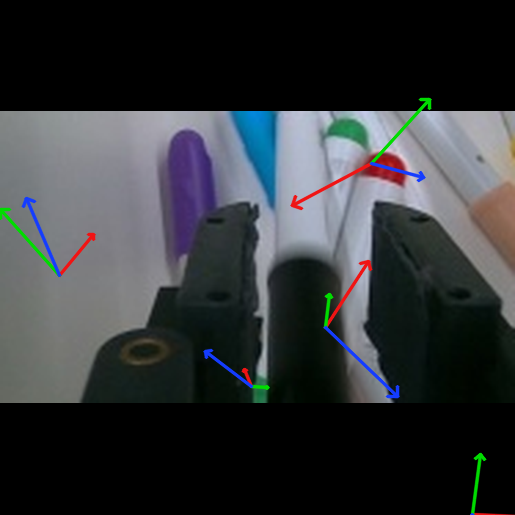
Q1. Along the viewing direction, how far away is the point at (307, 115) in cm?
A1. 21.0 cm

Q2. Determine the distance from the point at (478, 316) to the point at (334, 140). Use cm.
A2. 13.4 cm

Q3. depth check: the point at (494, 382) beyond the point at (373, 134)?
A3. nope

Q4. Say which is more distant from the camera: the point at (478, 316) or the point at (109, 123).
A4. the point at (109, 123)

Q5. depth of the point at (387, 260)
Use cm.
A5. 9.3 cm

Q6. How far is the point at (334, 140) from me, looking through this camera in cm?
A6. 19.9 cm

